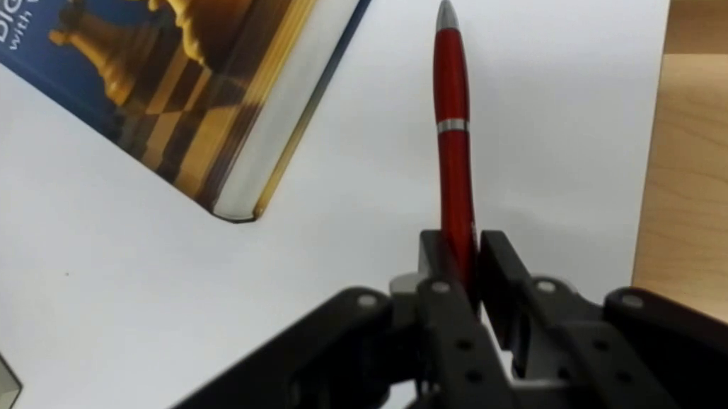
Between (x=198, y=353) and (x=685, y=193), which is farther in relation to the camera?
(x=685, y=193)

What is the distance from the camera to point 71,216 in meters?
0.334

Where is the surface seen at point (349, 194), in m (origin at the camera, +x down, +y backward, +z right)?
(-0.005, -0.257, -0.007)

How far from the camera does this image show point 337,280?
255 mm

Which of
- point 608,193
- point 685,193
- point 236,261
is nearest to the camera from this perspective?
point 608,193

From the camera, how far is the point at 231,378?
9.5 centimetres

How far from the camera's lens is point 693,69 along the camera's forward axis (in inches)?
13.19

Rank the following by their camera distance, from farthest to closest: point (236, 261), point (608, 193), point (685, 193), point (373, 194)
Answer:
1. point (685, 193)
2. point (236, 261)
3. point (373, 194)
4. point (608, 193)

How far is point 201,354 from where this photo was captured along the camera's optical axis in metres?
0.283

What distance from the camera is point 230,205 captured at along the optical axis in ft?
0.822

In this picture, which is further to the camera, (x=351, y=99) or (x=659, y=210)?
(x=659, y=210)

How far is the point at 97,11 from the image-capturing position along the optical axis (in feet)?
0.919

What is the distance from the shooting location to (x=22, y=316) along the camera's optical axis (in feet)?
1.129

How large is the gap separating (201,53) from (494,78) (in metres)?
0.138

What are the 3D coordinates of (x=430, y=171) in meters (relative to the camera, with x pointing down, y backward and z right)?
(-0.015, -0.241, 0.031)

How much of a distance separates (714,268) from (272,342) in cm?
31.7

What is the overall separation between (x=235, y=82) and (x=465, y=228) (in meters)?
0.134

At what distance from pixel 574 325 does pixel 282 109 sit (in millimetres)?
181

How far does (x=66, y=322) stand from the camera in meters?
0.327

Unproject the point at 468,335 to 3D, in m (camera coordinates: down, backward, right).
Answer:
(0.025, -0.100, 0.020)

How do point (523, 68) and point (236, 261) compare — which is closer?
point (523, 68)

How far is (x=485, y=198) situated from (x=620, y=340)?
13.4cm

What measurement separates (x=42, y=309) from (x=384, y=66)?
27.0cm
